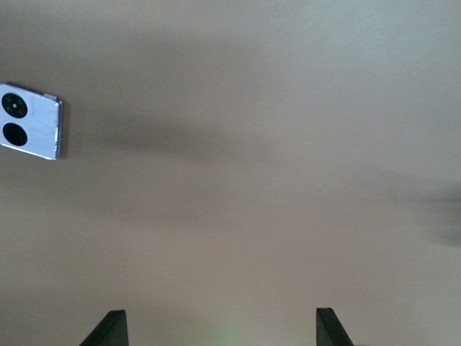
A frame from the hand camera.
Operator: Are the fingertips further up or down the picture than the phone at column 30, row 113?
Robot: down
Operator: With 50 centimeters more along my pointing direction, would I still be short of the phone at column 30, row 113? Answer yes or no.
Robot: no
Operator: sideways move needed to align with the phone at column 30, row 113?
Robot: left by 26.1 centimeters
